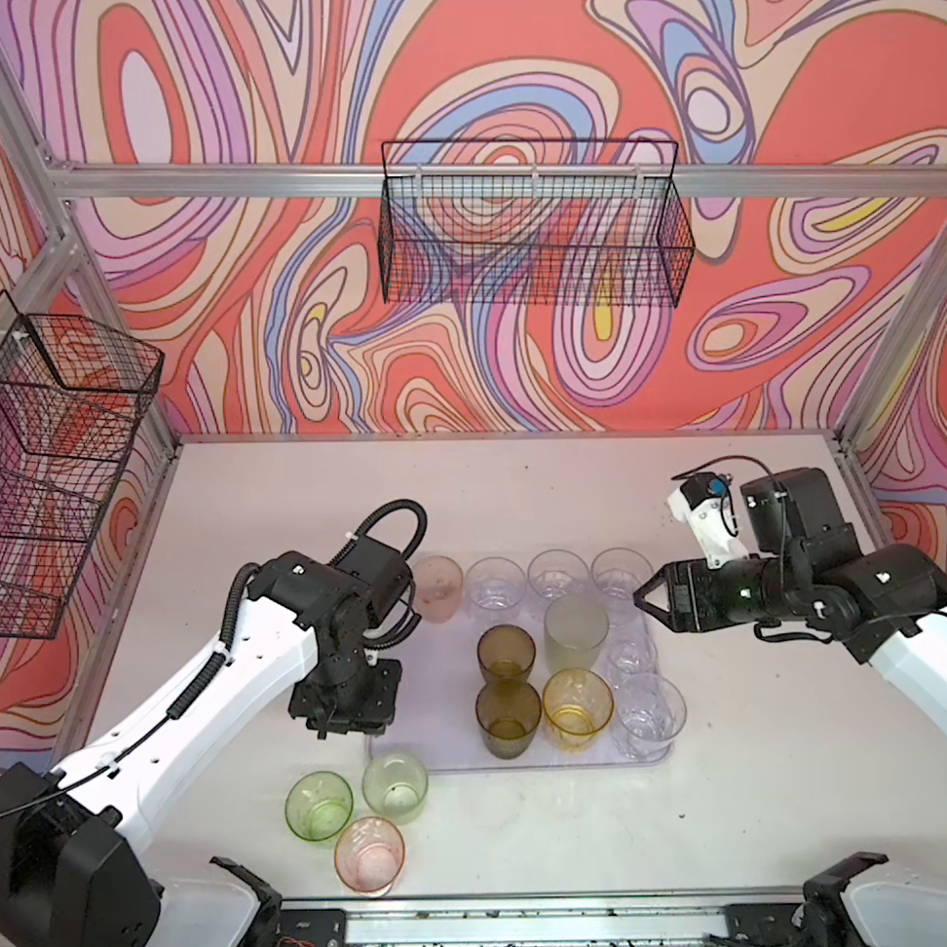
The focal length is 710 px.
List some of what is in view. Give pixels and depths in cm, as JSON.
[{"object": "pale green glass front", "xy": [578, 626], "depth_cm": 87.5}, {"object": "yellow glass", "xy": [578, 705], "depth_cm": 90.6}, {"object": "clear glass", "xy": [614, 573], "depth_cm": 98.6}, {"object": "pink glass", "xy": [369, 855], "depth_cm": 81.0}, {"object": "small clear glass", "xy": [631, 656], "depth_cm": 93.1}, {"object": "clear glass", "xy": [555, 574], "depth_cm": 99.9}]
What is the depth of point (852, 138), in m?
0.900
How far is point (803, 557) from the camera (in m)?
0.556
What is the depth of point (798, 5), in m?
0.792
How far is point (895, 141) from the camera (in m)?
0.899
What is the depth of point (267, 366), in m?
1.164
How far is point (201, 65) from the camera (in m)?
0.830
